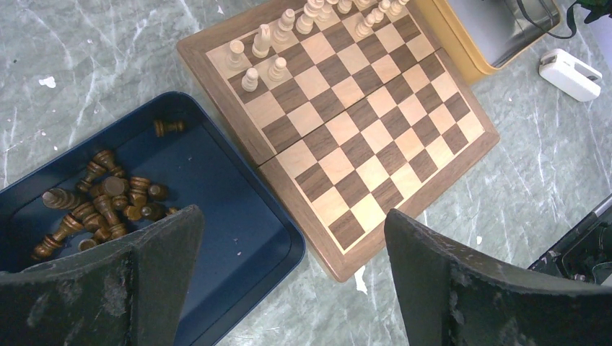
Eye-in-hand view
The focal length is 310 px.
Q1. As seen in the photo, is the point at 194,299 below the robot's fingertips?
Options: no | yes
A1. yes

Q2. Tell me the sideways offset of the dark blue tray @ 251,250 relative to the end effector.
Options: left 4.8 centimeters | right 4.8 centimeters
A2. left 4.8 centimeters

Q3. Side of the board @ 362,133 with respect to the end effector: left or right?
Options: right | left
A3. right

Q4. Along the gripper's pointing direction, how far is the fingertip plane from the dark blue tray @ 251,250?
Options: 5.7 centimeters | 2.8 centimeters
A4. 5.7 centimeters

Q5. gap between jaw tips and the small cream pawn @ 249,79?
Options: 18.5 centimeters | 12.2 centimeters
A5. 18.5 centimeters

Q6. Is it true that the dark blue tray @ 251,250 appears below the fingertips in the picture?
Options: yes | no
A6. yes

